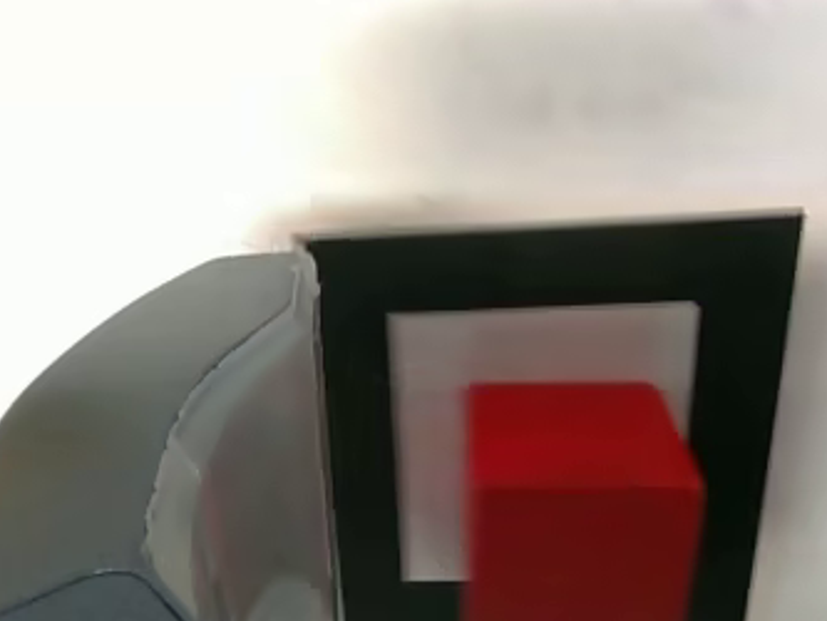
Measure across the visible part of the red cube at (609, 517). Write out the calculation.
True size ≈ 4.2 cm
Edges: (465, 517), (701, 517)
Size in the image = 701 − 465 = 236 px
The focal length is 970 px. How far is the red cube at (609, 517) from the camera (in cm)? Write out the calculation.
Depth = focal length × true size / size in the image = 970 × 4.2 / 236 = 17.3 cm
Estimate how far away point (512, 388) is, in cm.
20.6
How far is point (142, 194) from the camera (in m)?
0.196
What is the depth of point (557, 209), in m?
0.189
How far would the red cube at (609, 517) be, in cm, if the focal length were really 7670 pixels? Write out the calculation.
Depth = focal length × true size / size in the image = 7670 × 4.2 / 236 = 136.5 cm
